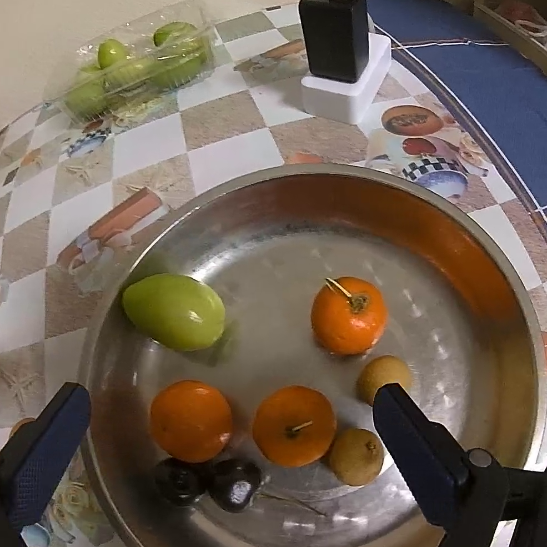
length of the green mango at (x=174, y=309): 0.054 meters
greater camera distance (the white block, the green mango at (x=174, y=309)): the white block
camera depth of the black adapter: 0.155 meters
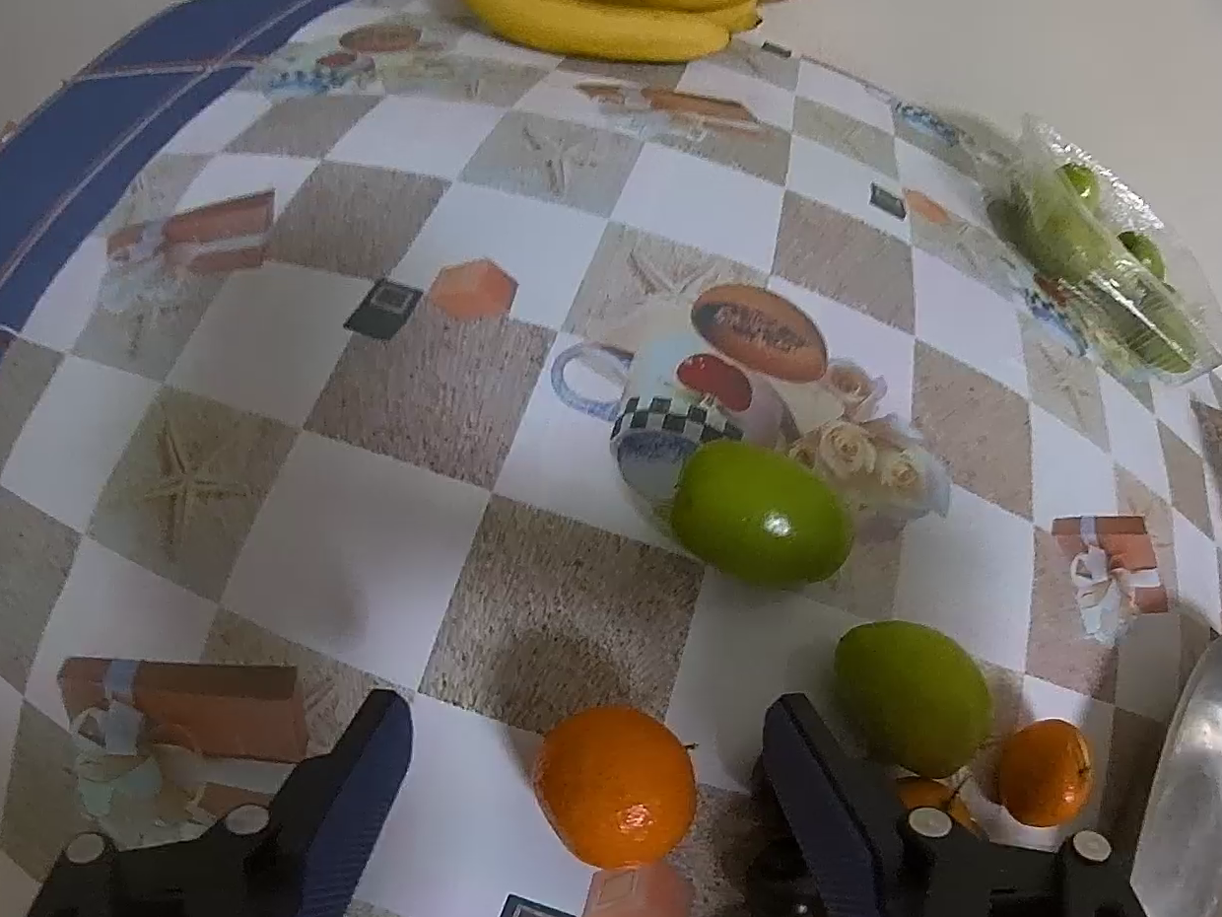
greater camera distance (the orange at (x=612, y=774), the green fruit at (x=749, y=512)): the green fruit
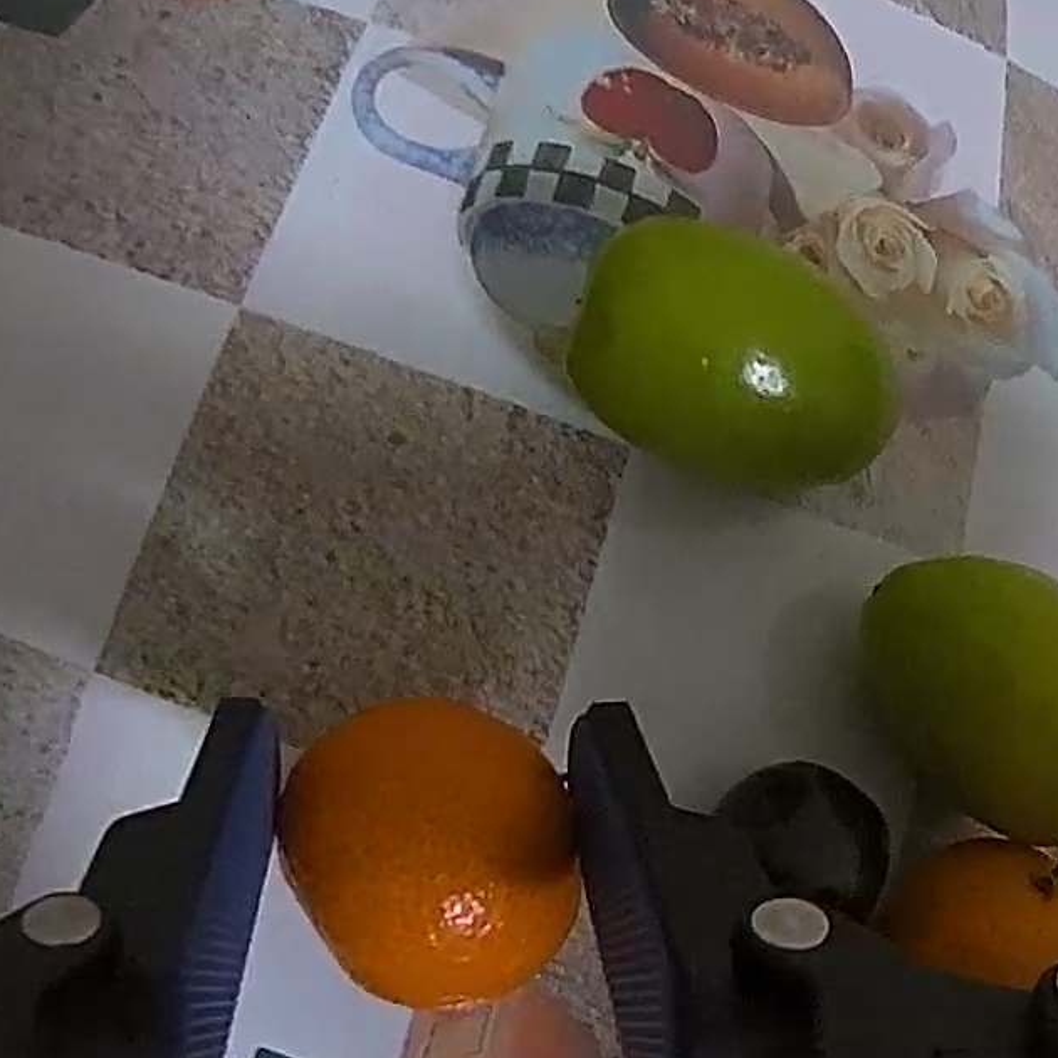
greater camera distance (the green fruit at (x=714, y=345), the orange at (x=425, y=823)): the green fruit
